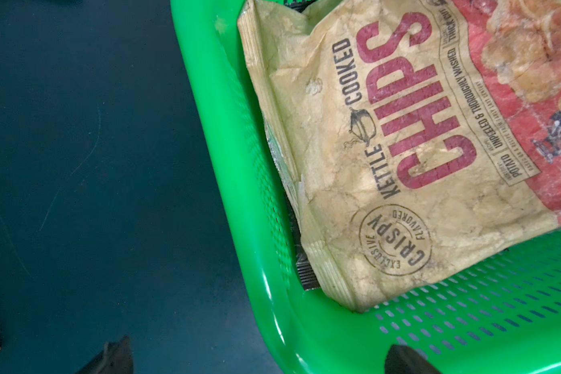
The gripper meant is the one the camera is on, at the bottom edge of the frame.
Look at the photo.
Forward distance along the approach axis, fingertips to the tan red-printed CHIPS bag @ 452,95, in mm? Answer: 123mm
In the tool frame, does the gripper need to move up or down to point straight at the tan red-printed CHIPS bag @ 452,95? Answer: up
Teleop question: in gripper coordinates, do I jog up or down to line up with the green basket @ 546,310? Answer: down
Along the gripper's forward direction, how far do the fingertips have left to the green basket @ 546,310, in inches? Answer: 1.6in
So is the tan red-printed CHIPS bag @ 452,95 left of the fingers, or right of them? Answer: right
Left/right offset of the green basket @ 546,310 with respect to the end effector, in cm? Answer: right by 15.1cm
